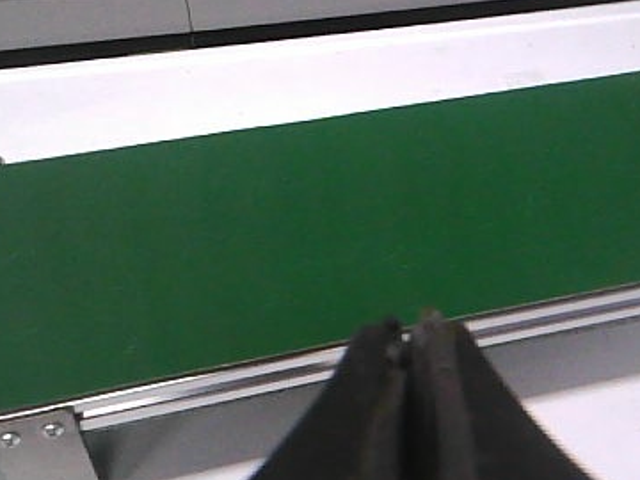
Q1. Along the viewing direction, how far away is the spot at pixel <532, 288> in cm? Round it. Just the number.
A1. 38

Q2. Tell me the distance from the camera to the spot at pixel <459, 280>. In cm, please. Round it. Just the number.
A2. 38

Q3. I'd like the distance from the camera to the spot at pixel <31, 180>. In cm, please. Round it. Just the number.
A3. 44

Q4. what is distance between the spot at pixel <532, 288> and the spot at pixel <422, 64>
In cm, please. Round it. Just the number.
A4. 28

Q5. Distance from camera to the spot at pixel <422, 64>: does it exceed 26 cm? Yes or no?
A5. yes

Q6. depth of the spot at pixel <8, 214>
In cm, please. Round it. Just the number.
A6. 43

